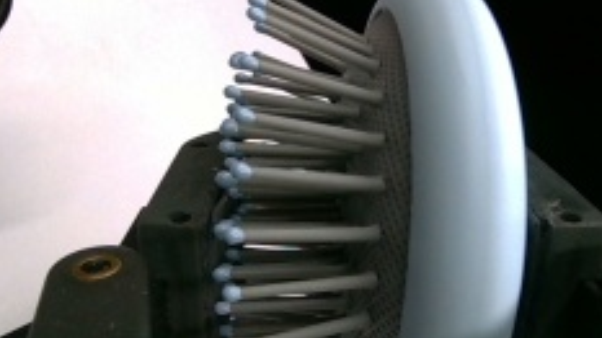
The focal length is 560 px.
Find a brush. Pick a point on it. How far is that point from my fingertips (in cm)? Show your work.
Where the fingertips would meet: pixel (364, 188), depth ≈ 11.2 cm
Brush: pixel (370, 225), depth ≈ 8.8 cm
Forward = object depth − fingertip depth = 8.8 − 11.2 = -2.4 cm
Right of the fingertips ≈ -0.1 cm
Down from the fingertips ≈ 0.6 cm
Distance = √(forward² + right² + down²) = √((-2.4)² + (-0.1)² + 0.6²) = 2.5 cm
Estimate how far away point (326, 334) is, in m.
0.087
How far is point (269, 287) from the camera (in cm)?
8.5
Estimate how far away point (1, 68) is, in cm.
31.1
